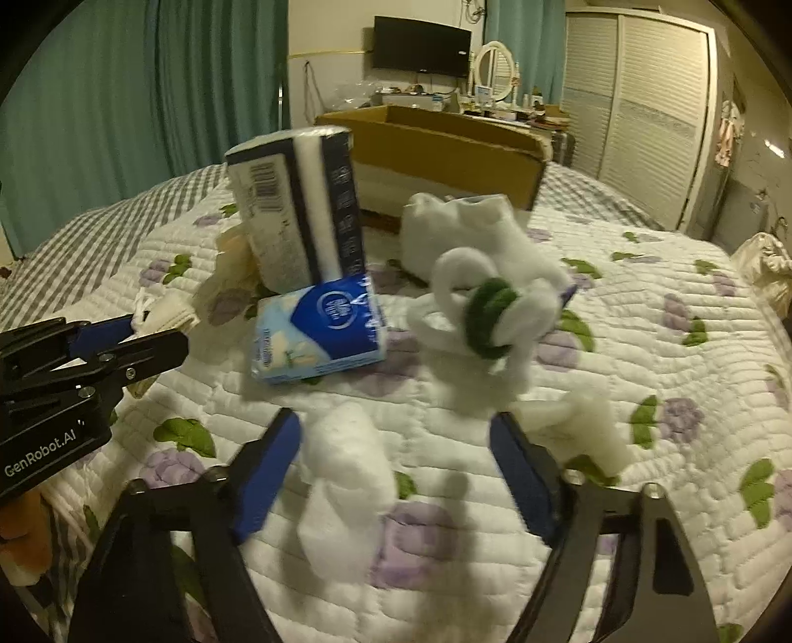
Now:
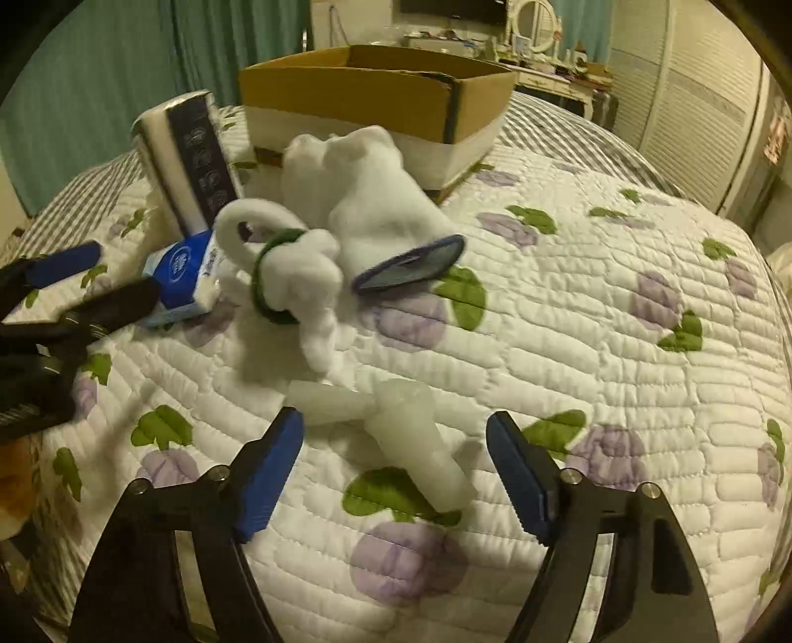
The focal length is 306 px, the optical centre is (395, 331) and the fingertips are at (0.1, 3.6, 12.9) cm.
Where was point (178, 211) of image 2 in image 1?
[315, 255]
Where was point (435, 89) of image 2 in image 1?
[528, 166]
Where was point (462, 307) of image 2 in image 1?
[580, 337]
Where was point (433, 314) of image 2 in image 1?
[567, 344]
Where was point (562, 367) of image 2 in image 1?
[640, 368]
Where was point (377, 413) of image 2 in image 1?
[576, 414]
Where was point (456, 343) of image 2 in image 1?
[588, 362]
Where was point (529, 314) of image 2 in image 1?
[616, 336]
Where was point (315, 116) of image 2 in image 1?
[412, 176]
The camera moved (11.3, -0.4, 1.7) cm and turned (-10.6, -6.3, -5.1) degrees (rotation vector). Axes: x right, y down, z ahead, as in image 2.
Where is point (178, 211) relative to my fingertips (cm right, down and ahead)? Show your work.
In image 1: (315, 255)
Lens distortion: too large to triangulate
Depth ≈ 14.5 cm
Right of the camera ≈ -13.6 cm
Down from the camera ≈ -7.5 cm
Offset = (right, down, depth) − fingertips = (-13.6, -7.5, 14.5) − (0.1, 3.6, 12.9) = (-13.7, -11.1, 1.6) cm
Between the fingers? no
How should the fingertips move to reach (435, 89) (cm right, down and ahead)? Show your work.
In image 1: (528, 166)
Lens distortion: too large to triangulate
Depth ≈ 14.3 cm
Right of the camera ≈ 2.5 cm
Down from the camera ≈ -14.9 cm
Offset = (right, down, depth) − fingertips = (2.5, -14.9, 14.3) − (0.1, 3.6, 12.9) = (2.4, -18.5, 1.4) cm
Between the fingers? no
